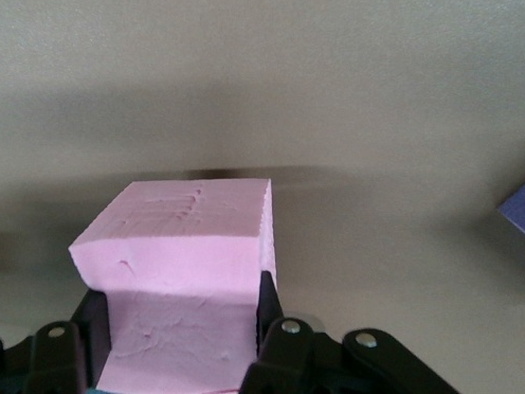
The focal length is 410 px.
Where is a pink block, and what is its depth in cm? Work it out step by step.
Pixel: (177, 251)
Endpoints: (94, 289), (258, 285)
Apparent span = √((258 - 94)² + (289 - 285)²) = 164 px
Actual span ≈ 5.4 cm
Distance from the camera = focal length × actual span / apparent span = 410 × 5.4 / 164 = 13.5 cm
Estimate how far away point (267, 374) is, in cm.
8.8
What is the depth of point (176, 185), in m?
0.180
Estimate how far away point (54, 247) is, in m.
0.245
